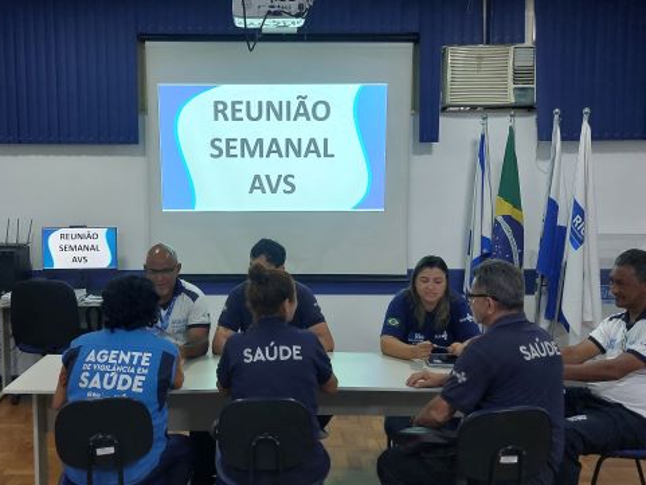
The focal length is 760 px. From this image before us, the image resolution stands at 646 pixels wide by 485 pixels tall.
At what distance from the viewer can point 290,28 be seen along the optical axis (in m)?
4.45

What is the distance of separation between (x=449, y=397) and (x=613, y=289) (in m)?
1.09

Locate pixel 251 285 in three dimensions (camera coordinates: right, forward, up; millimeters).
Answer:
(-251, 2672, -151)

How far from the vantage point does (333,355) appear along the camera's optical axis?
357 cm

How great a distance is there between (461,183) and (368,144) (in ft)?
2.44

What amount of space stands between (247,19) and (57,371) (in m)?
2.22

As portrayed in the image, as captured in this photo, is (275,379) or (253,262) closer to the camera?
(275,379)

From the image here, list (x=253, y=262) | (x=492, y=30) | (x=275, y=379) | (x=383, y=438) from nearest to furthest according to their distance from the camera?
(x=275, y=379)
(x=253, y=262)
(x=383, y=438)
(x=492, y=30)

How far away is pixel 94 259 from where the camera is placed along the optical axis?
17.4ft

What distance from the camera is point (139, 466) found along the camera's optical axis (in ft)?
8.67

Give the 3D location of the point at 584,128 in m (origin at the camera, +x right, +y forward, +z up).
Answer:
(1.75, 5.22, 0.77)

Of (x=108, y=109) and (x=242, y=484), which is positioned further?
(x=108, y=109)

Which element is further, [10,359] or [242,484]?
[10,359]

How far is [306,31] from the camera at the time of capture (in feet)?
17.5

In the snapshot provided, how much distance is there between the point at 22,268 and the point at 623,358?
3.92m

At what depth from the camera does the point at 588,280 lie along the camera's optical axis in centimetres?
513

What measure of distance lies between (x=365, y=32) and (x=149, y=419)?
142 inches

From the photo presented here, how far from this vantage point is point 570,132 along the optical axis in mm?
5525

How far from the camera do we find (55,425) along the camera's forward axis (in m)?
2.47

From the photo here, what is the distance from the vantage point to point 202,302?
3604 mm

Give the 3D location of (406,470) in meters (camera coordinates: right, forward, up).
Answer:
(0.31, 2.83, -0.84)

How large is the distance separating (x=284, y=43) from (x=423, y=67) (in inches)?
39.2

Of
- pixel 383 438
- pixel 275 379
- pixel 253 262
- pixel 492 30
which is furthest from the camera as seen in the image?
pixel 492 30
